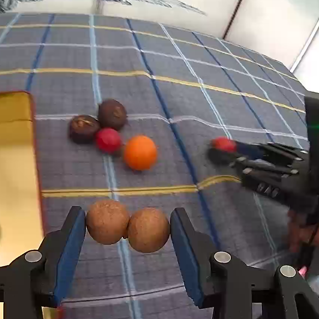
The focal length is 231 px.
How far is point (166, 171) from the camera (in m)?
0.270
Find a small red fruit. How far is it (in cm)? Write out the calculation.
Location: (109, 139)
Endpoints: (95, 137), (122, 145)
Size in pixels = sqrt((122 - 95)**2 + (145 - 137)**2) = 28 px
Actual size ~ 3.1 cm
Depth = focal length * actual size / size in pixels = 231 * 3.1 / 28 = 25.6 cm
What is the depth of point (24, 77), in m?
0.327
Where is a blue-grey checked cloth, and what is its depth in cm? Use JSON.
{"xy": [163, 79], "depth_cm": 40.0}
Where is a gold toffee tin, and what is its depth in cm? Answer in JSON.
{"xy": [2, 161], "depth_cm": 22.9}
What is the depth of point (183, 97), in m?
0.373
